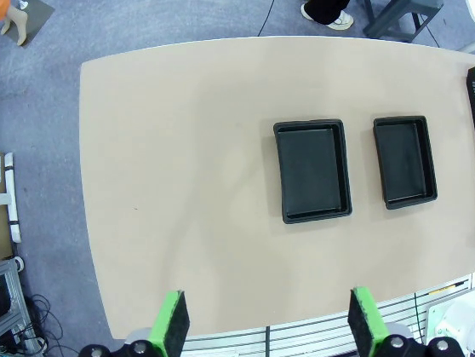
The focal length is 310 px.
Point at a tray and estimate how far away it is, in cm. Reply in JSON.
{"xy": [311, 146], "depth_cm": 59.9}
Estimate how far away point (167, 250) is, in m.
0.572
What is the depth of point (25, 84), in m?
1.234
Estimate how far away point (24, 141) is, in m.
1.272
